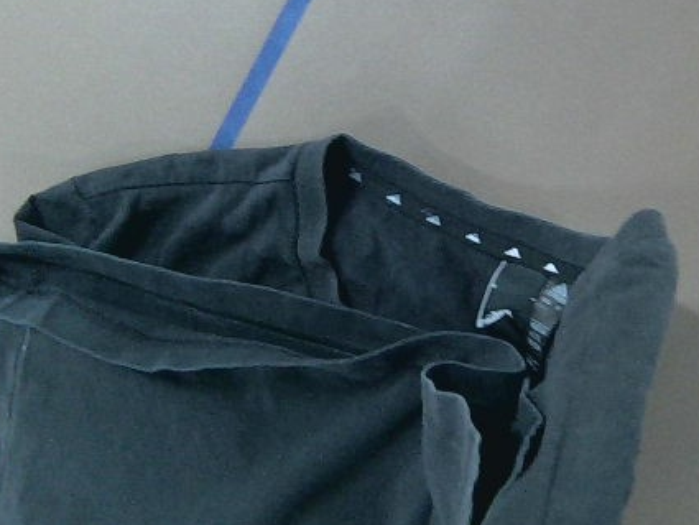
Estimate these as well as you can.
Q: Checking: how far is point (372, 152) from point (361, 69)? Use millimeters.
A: approximately 38 millimeters
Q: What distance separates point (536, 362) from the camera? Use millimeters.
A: approximately 324 millimeters
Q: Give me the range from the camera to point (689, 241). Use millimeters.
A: approximately 316 millimeters
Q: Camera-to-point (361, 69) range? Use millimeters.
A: approximately 347 millimeters
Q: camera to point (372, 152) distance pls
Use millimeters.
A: approximately 343 millimeters
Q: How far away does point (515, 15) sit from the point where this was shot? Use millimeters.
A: approximately 327 millimeters
